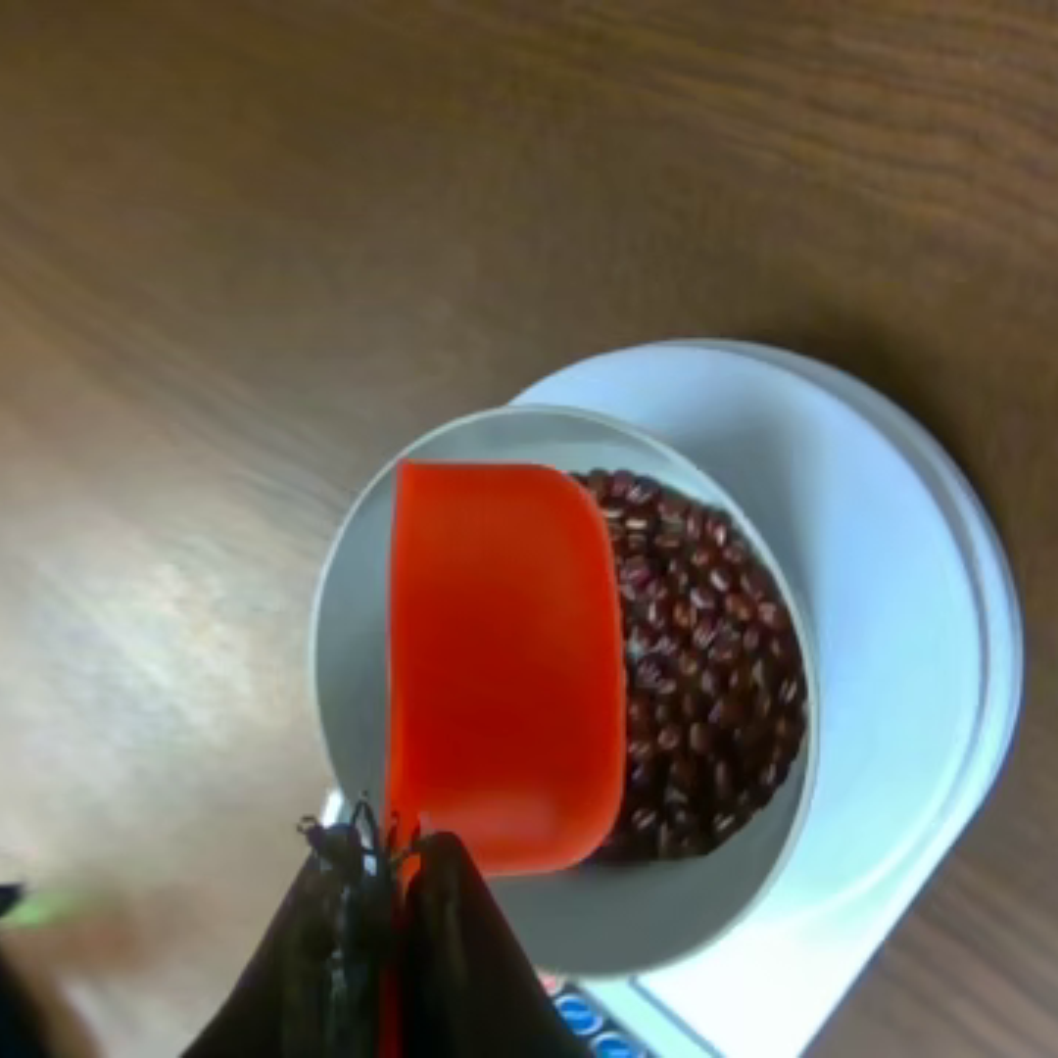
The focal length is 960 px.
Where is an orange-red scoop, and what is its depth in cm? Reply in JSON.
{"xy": [504, 583], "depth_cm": 10.9}
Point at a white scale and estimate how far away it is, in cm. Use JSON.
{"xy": [856, 498], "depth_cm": 20.4}
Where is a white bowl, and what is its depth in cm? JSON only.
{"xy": [606, 921], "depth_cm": 20.9}
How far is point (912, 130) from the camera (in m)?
0.231
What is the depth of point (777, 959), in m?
0.233
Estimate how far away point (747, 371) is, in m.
0.218
